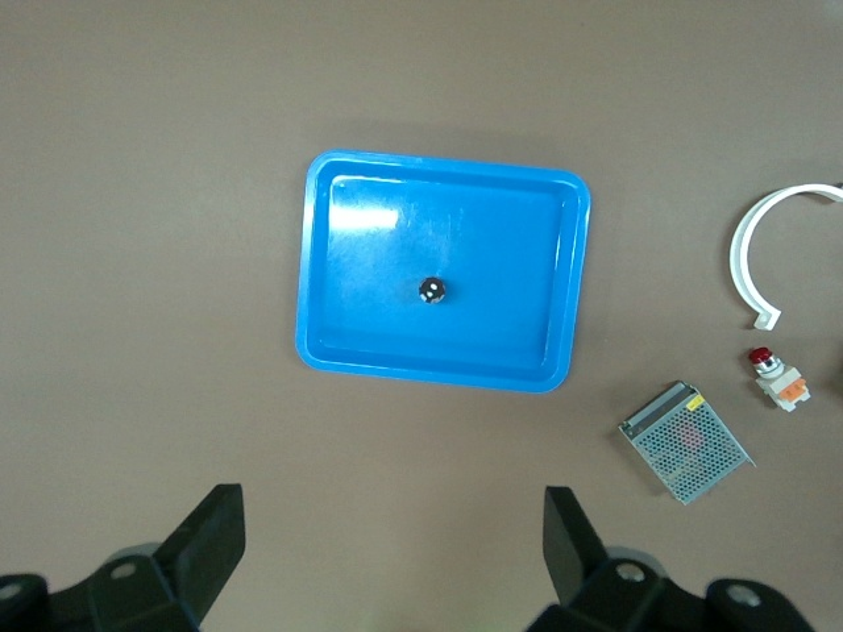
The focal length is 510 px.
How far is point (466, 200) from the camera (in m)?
0.625
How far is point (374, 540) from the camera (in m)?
0.683
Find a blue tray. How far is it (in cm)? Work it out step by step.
Position in the image: (493, 231)
Edges: (302, 256), (580, 284)
Size in the image = sqrt((580 - 302)**2 + (284 - 256)**2) = 279 px
Physical size ~ 33.3 cm
Distance = focal length * physical size / size in the image = 510 * 33.3 / 279 = 60.9 cm
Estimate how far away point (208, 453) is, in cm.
67.3
